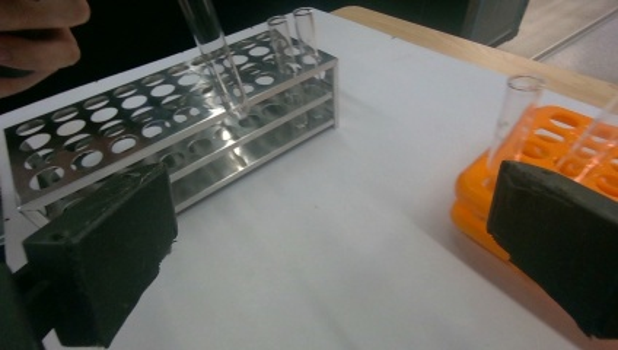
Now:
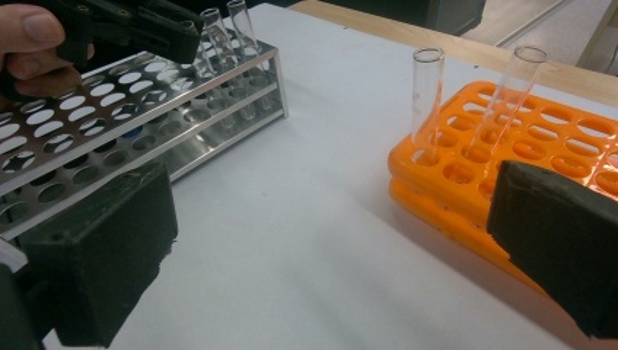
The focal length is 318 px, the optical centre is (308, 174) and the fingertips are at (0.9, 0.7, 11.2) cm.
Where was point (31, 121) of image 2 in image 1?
[61, 132]
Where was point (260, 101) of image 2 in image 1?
[313, 110]
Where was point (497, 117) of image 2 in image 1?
[579, 149]
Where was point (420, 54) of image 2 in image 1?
[515, 81]
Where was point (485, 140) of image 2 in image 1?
[562, 171]
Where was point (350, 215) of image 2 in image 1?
[403, 235]
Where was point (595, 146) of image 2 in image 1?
out of view
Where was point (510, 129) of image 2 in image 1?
[597, 163]
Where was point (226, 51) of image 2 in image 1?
[286, 58]
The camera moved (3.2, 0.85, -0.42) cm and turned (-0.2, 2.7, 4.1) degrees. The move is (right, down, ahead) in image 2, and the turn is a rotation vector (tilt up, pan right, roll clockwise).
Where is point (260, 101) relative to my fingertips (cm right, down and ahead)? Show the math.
Match in image 1: (313, 110)
Lens distortion: small
With the camera's turn undone = (313, 110) rotated by (0.2, -2.7, -4.1) degrees = (293, 109)
Parallax in x = 293 − 260 = 33 px
Pixels from centre = 293 − 308 = -15 px
Depth = (focal length × move right − pixels from centre × move ahead) ÷ parallax = (318 × 3.2 − (-15) × (-0.42)) ÷ 33 = (1017.6 − 6.3) ÷ 33 = 1011.3 ÷ 33 = 30.6 cm
Right of the camera = (x − centre x) × depth ÷ focal length = (260 − 308) × 30.6 ÷ 318 = -4.6 cm
Down from the camera = (y − centre y) × depth ÷ focal length = (101 − 174) × 30.6 ÷ 318 = -7.0 cm
From the fingertips = (right, down, depth) − fingertips = (-4.6, -7.0, 30.6) − (0.9, 0.7, 11.2) = (-5.5, -7.7, 19.4) cm
Would closing now pinch that exact spot? no
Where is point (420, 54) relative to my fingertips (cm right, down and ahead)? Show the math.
Match in image 1: (515, 81)
Lens distortion: small
With the camera's turn undone = (515, 81) rotated by (0.2, -2.7, -4.1) degrees = (488, 69)
Parallax in x = 488 − 420 = 68 px
Pixels from centre = 488 − 308 = 180 px
Depth = (focal length × move right − pixels from centre × move ahead) ÷ parallax = (318 × 3.2 − 180 × (-0.42)) ÷ 68 = (1017.6 − (-75.6)) ÷ 68 = 1093.2 ÷ 68 = 16.1 cm
Right of the camera = (x − centre x) × depth ÷ focal length = (420 − 308) × 16.1 ÷ 318 = 5.7 cm
Down from the camera = (y − centre y) × depth ÷ focal length = (54 − 174) × 16.1 ÷ 318 = -6.1 cm
From the fingertips = (right, down, depth) − fingertips = (5.7, -6.1, 16.1) − (0.9, 0.7, 11.2) = (4.8, -6.8, 4.9) cm
Would closing now pinch that exact spot? no
